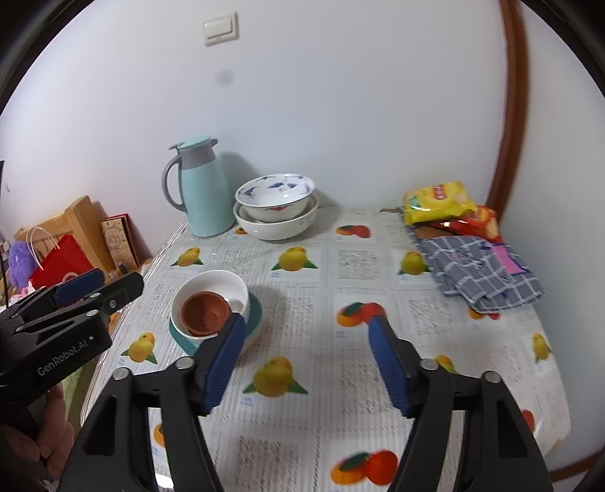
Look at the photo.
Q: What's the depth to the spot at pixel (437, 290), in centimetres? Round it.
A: 39
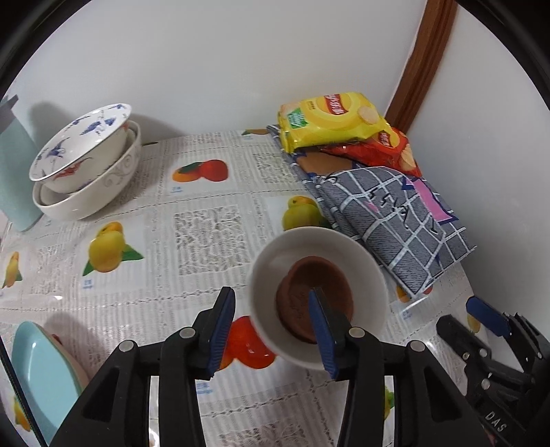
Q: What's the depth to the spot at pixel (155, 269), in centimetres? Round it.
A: 20
